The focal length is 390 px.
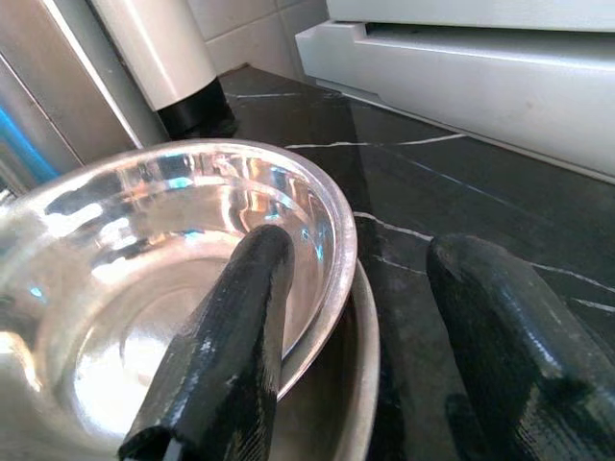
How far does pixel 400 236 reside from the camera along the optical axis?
0.186 metres

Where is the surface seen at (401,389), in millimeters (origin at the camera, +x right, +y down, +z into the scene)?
(32, 56, 130)

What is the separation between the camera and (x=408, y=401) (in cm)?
12.6

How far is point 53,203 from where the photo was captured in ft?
0.554

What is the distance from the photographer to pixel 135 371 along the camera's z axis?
149 millimetres

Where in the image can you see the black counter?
(461, 183)

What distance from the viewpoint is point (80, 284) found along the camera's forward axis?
0.169 metres

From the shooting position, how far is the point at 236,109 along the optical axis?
0.385 m

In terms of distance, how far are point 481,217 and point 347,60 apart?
0.736 ft

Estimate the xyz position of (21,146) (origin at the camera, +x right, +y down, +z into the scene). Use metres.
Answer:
(-0.168, -0.047, 0.225)

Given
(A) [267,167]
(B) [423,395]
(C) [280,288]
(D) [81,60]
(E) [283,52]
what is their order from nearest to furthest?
1. (C) [280,288]
2. (B) [423,395]
3. (A) [267,167]
4. (D) [81,60]
5. (E) [283,52]

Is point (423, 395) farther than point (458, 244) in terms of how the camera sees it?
Yes

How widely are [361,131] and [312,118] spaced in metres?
0.059

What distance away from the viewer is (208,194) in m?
0.178

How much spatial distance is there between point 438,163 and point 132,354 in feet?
0.616

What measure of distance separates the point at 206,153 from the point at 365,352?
113mm

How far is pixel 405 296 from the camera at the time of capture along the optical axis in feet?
0.522

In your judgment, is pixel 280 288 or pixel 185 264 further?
pixel 185 264
